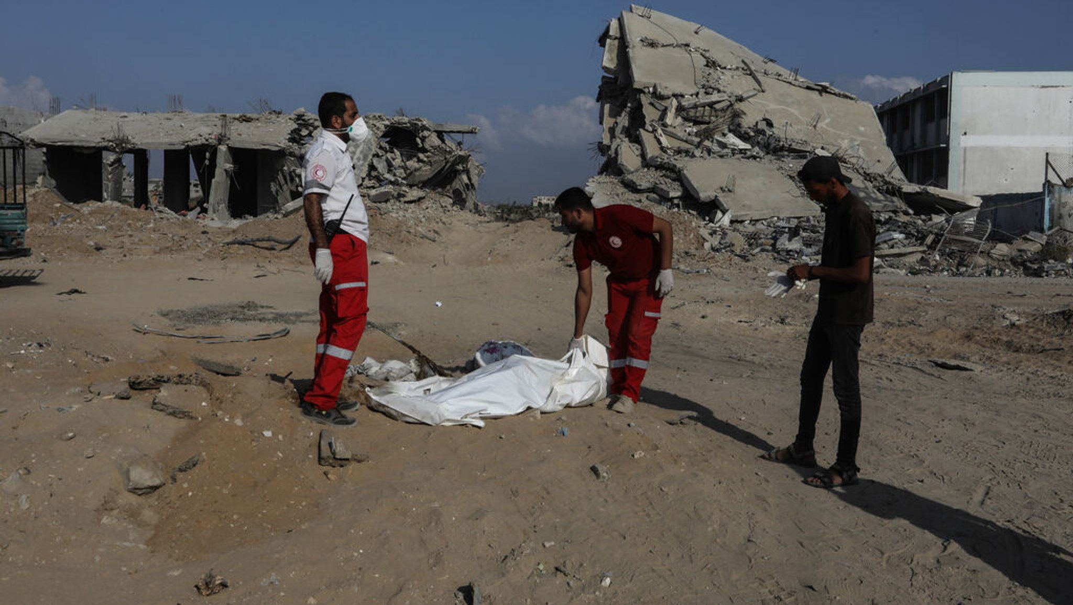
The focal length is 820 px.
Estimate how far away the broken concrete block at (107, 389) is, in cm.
441.4
